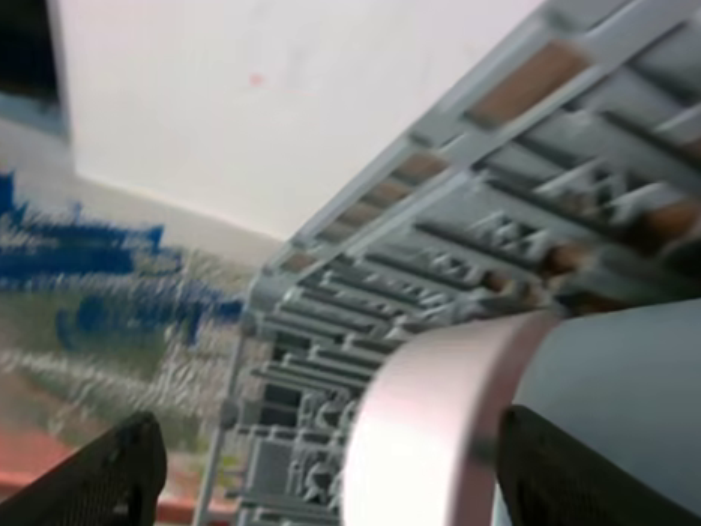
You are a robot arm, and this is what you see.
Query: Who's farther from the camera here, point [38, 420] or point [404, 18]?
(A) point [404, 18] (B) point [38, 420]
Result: (B)
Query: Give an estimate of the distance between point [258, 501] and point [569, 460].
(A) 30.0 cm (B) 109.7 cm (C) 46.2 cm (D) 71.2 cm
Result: (C)
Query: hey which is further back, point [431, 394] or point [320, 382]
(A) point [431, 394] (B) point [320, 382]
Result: (B)
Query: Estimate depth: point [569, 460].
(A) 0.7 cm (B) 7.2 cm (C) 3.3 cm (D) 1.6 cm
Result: (B)
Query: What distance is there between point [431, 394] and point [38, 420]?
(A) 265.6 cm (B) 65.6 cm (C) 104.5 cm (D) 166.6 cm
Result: (B)
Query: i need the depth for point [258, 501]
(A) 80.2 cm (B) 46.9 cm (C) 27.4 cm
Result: (B)
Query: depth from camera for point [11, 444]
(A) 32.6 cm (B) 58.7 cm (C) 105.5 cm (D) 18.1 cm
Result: (B)
